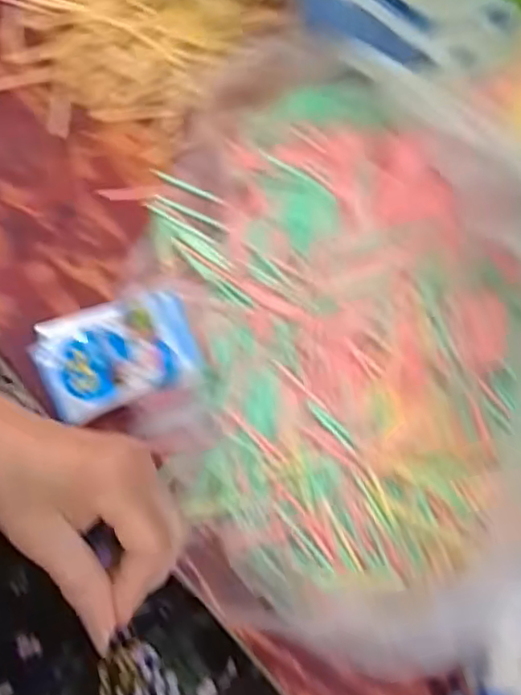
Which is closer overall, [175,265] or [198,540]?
[198,540]

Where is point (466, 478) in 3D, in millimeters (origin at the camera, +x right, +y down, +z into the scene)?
(143, 91, 431)

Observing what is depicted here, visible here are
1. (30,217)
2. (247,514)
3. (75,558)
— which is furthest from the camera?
(30,217)

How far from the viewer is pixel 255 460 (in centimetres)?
45.0

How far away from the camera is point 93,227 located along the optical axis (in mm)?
539

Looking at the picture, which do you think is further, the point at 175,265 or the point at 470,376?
the point at 175,265

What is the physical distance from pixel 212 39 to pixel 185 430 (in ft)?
1.25

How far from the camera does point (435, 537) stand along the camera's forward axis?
417 mm

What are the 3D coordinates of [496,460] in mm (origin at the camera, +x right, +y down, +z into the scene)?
(164, 79, 430)

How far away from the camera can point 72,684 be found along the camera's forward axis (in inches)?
17.02

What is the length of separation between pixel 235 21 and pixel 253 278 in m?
0.27

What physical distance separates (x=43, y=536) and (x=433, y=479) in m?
0.27

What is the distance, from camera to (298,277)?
0.50 meters

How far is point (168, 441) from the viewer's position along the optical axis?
1.498ft

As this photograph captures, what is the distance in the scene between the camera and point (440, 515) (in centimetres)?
42.4

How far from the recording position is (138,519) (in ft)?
0.93

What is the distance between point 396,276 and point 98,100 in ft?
1.05

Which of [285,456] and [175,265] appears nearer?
[285,456]

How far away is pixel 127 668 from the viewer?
44.8 centimetres

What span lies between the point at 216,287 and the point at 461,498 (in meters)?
0.25

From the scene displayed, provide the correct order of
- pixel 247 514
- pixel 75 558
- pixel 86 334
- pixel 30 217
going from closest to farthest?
1. pixel 75 558
2. pixel 247 514
3. pixel 86 334
4. pixel 30 217

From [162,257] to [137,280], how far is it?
0.092ft

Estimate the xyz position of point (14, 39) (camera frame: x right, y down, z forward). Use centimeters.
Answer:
(-22.9, -28.6, 60.3)
